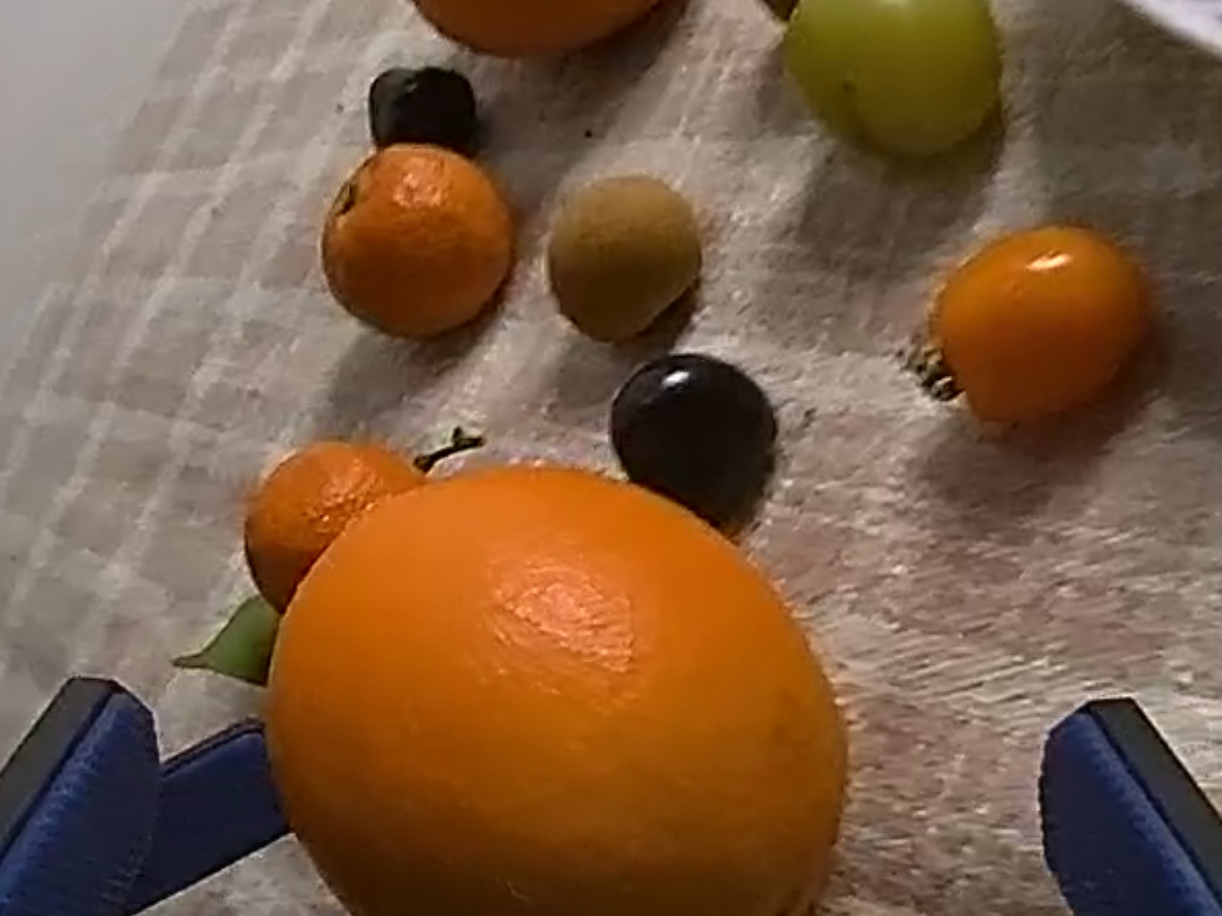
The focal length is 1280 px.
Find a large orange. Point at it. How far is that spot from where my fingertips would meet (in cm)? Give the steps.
Where the fingertips would meet: at (595, 714), depth ~ 12.9 cm
Large orange: at (561, 735), depth ~ 12.4 cm
Forward = object depth - fingertip depth = 12.4 - 12.9 = -0.5 cm
Right of the fingertips ~ -0.4 cm
Down from the fingertips ~ 0.1 cm
Total distance = sqrt(forward**2 + right**2 + down**2) = sqrt((-0.5)**2 + (-0.4)**2 + 0.1**2) = 0.6 cm
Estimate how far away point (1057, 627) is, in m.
0.148
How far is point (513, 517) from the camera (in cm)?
14.2
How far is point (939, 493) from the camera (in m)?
0.168
